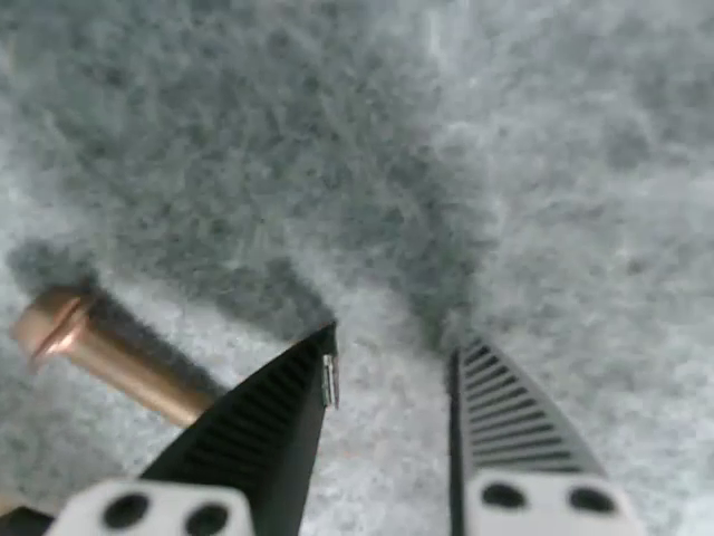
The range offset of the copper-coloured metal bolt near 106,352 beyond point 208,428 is 1 inch.
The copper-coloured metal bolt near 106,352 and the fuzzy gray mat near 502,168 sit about 4 inches from each other.
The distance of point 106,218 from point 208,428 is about 2 inches.
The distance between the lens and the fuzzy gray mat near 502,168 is 4 inches.
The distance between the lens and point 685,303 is 5 inches.
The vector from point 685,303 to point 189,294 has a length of 5 inches.
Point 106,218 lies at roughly 4 inches from the camera.
